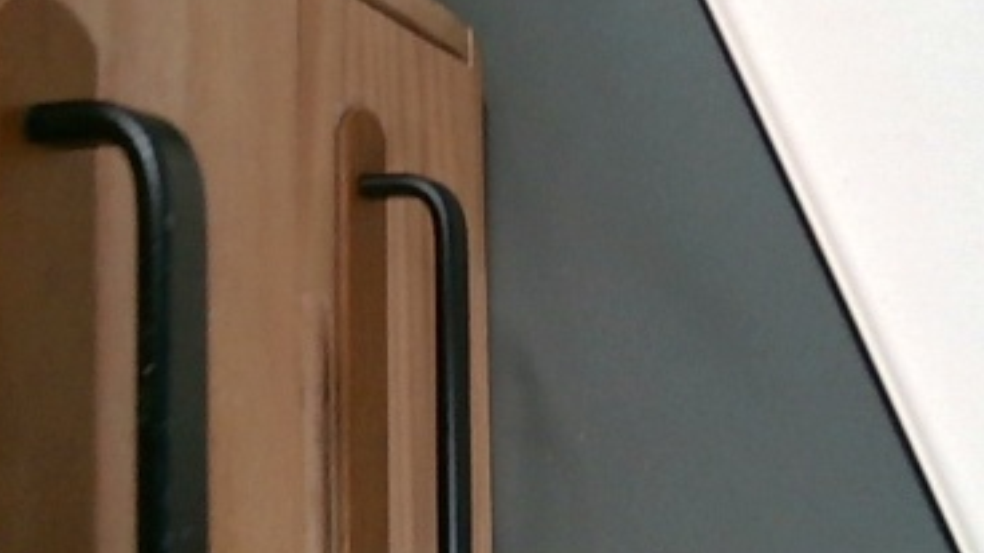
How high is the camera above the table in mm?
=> 421 mm
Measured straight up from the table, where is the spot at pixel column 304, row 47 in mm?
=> 164 mm
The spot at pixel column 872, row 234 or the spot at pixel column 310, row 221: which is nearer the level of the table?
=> the spot at pixel column 872, row 234
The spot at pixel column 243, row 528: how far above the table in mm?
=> 202 mm
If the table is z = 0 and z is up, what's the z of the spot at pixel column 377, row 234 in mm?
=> 124 mm
